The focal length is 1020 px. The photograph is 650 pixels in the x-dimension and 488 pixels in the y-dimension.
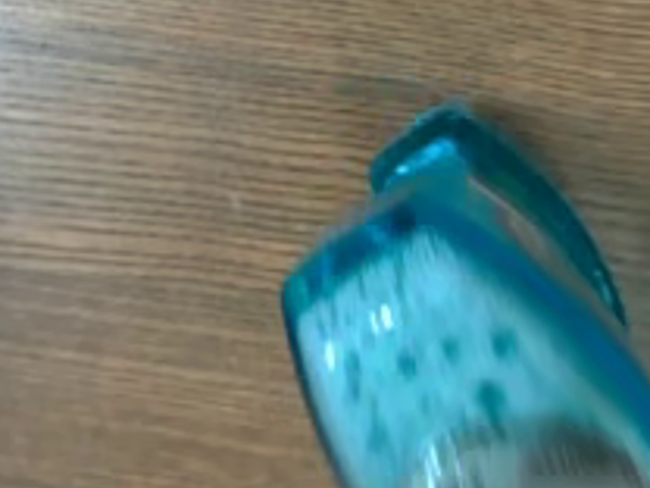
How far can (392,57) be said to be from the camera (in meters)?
0.237

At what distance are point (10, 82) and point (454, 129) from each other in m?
0.106

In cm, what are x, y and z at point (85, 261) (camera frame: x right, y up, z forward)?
(-5.6, -0.4, 26.1)

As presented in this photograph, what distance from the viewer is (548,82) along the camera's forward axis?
9.12 inches

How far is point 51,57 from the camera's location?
25.0 centimetres

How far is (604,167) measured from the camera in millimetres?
234

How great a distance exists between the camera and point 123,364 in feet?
0.871

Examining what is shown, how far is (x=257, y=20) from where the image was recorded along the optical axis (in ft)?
0.786

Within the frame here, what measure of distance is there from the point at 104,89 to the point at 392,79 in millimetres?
67

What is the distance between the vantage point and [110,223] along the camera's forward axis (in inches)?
10.12

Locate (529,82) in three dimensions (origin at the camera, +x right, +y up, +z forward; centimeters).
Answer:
(4.8, 3.8, 23.2)

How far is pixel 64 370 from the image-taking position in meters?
0.268

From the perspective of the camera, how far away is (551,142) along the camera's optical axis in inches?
9.24

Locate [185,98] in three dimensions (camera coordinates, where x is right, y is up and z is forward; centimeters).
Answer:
(-3.1, 3.4, 24.7)
